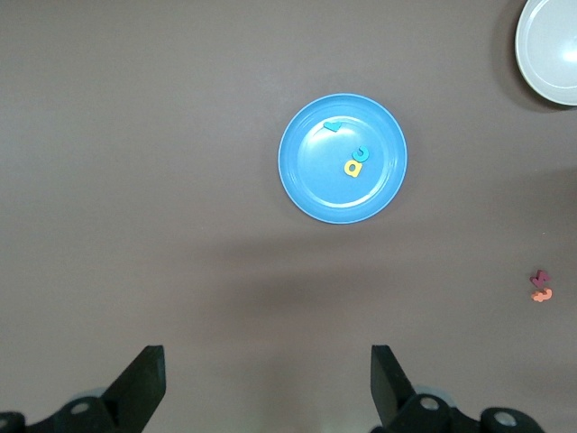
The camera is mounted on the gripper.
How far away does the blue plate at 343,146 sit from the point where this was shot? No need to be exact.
55 cm
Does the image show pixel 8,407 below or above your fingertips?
Below
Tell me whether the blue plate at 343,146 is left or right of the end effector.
Right
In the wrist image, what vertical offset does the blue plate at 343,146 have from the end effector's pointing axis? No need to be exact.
14 cm up
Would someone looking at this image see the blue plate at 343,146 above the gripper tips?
Yes
